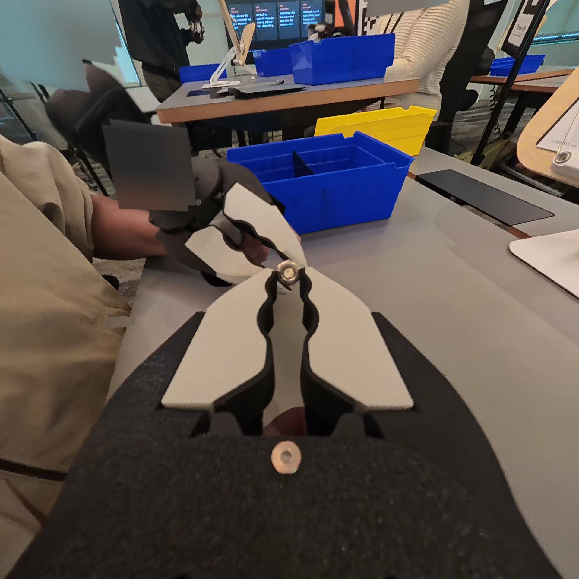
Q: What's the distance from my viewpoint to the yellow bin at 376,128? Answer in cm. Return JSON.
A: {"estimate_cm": 59}
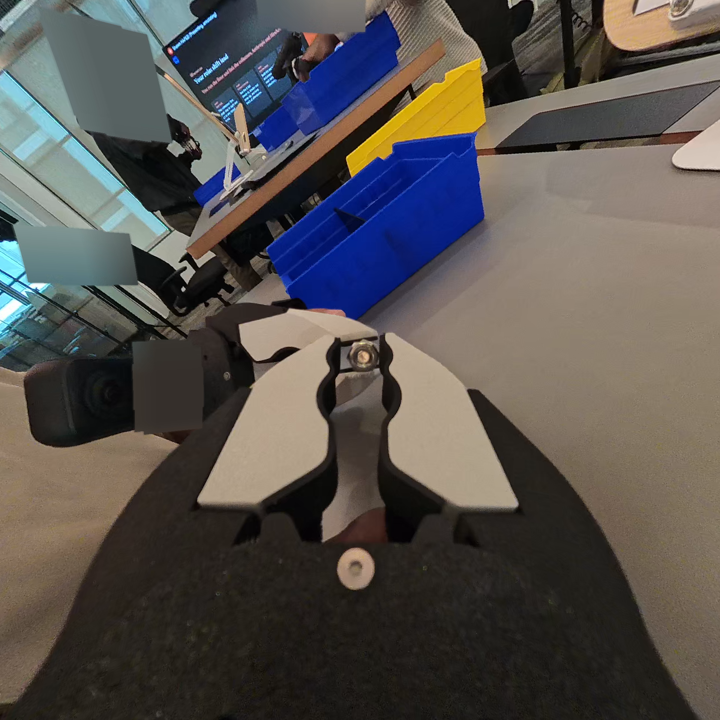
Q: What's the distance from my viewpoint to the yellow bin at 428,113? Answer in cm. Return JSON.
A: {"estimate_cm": 56}
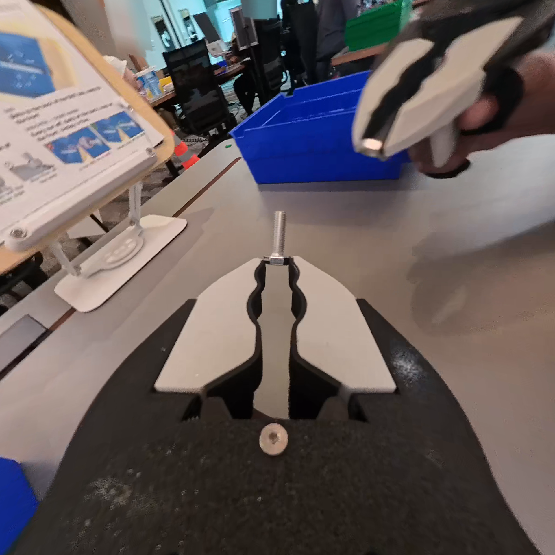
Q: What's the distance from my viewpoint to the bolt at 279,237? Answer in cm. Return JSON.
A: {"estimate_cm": 13}
